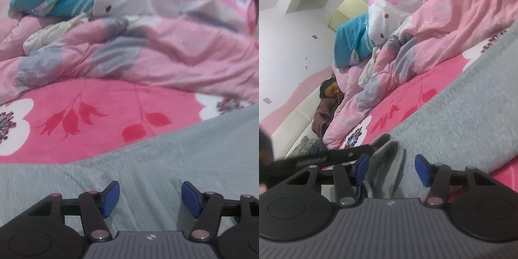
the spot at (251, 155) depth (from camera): 0.260 m.
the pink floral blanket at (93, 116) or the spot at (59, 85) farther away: The spot at (59, 85).
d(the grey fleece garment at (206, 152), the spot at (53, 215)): 0.256 m.
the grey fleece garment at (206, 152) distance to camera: 0.264 m.
